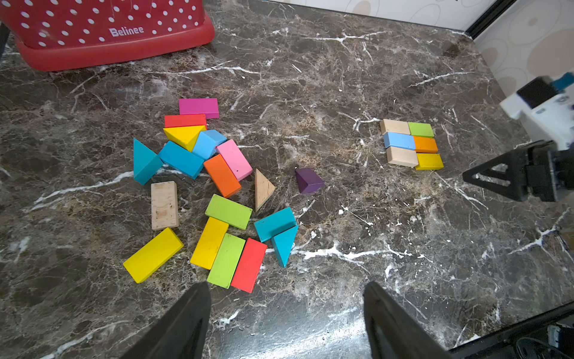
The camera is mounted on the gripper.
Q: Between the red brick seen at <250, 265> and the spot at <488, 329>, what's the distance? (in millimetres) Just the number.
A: 414
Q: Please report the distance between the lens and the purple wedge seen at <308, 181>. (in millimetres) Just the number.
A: 314
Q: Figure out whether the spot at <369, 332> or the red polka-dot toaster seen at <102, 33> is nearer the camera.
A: spot at <369, 332>
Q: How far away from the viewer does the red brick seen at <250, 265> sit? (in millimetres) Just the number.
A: 271
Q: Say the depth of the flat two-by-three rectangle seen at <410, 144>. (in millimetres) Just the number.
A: 411
